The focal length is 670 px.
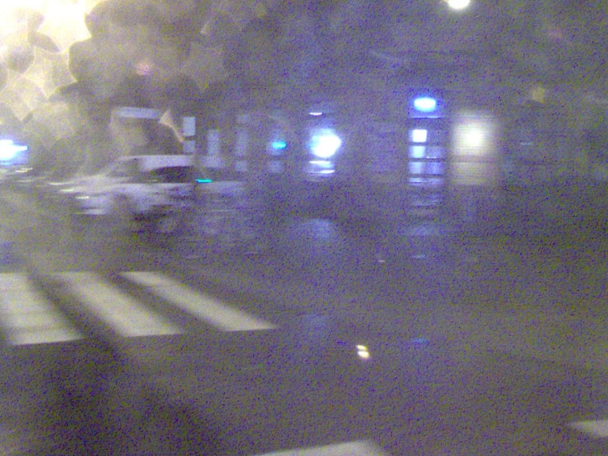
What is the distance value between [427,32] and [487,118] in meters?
2.97

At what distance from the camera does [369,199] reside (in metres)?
19.4

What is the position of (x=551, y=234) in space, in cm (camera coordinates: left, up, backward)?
(-552, -10, -1603)

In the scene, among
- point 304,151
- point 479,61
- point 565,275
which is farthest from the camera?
point 304,151

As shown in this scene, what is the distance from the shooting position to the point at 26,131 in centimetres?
7315

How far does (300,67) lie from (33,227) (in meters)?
10.3

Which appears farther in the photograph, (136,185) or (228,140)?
(228,140)

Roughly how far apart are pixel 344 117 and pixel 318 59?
2246 millimetres

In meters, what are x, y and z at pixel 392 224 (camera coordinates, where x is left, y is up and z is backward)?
(-2.22, 0.11, -17.69)

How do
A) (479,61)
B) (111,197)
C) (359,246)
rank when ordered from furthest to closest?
(479,61)
(111,197)
(359,246)

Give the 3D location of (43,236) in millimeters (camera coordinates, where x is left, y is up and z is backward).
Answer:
(5604, -199, -13939)

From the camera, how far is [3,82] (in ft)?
126

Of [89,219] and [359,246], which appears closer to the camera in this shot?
[359,246]

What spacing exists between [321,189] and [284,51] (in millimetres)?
5166

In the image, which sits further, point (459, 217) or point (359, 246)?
point (459, 217)

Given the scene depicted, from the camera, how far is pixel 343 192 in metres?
20.0

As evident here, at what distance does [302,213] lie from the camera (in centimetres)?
2044

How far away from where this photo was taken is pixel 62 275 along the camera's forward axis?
9080 millimetres

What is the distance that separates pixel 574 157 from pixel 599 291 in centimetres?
1835

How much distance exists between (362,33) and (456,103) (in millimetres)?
3234

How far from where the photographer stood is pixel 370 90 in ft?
63.0

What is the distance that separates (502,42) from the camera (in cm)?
1902

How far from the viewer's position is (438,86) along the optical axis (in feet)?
63.9
